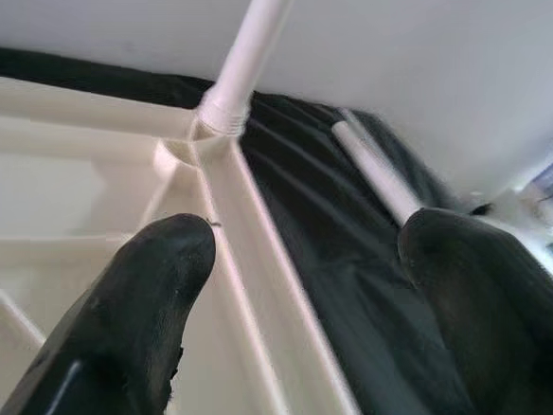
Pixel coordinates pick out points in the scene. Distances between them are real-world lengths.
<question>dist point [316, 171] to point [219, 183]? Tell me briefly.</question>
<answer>~21.0 centimetres</answer>
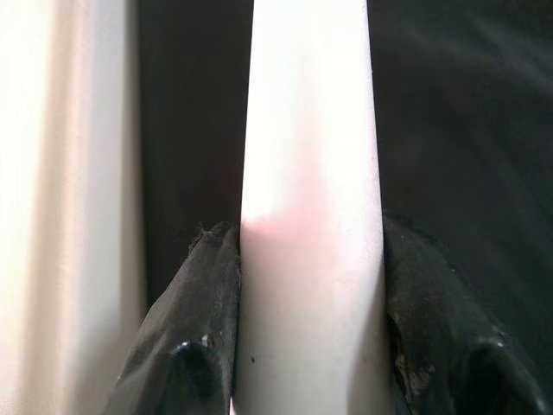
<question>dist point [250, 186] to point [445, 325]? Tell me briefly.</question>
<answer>~5.2 centimetres</answer>
